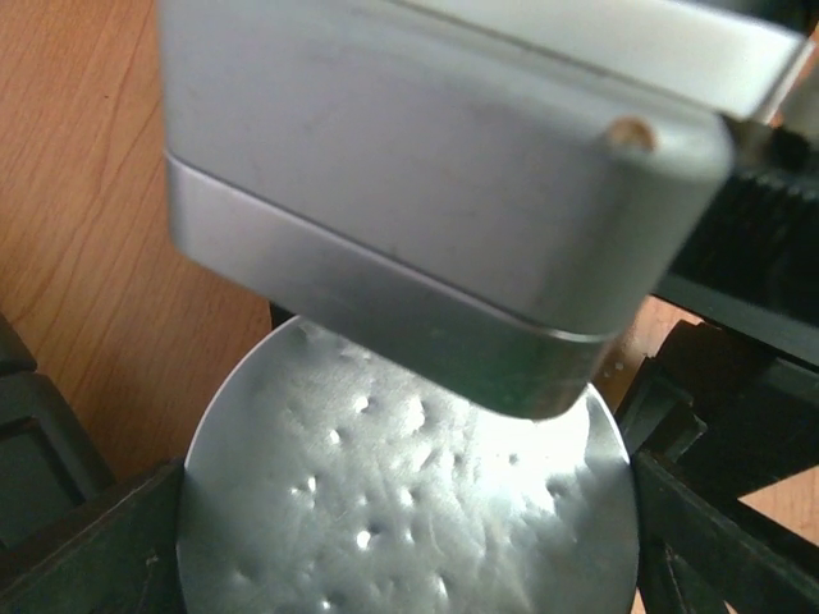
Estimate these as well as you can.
Q1. Where is the round metal lid located at <351, 486> vertically relative to where my hand is pointing, in the wrist camera image? Tell me briefly.
A1. Offset is 3 mm up.

Q2. what is distance of the round metal lid located at <351, 486> to the camera
Tell me briefly.
A2. I'd estimate 91 mm.

Q3. How far is the round metal lid located at <351, 486> displaced sideways from the gripper fingers? Tell me briefly.
A3. 10 mm to the left.

